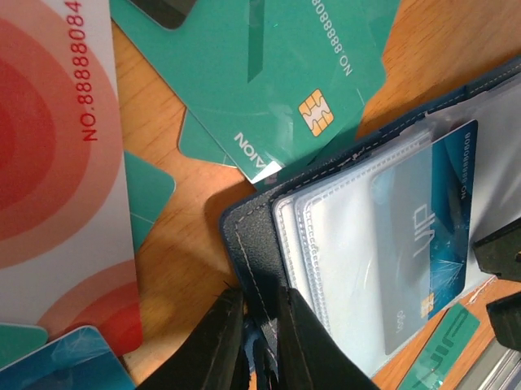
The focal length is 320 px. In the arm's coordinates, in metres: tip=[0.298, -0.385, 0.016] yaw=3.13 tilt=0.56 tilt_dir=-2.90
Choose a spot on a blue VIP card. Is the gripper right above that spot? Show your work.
Blue VIP card: pixel (78, 361)
Going straight down, the gripper lands at: (260, 305)
Gap right in the image ≈ -0.048 m
Gap up in the image ≈ -0.001 m
Image right, in the arm's axes = (cos(yaw), sin(yaw)) = (cos(3.13), sin(3.13)) = (-1.000, 0.012)
Image up, in the arm's axes = (-sin(yaw), cos(yaw)) = (-0.012, -1.000)
Move = gap right × image right + gap up × image up = -0.048 × (-1.000, 0.012) + (-0.001) × (-0.012, -1.000) = (0.048, 0.000) m
New position = tip + move = (0.298, -0.385) + (0.048, 0.000) = (0.346, -0.385) m
Distance to move = √(0.048² + 0.000²) = 0.048 m
Lined up (within 0.02 m)? 0.048 ≥ 0.02, so no
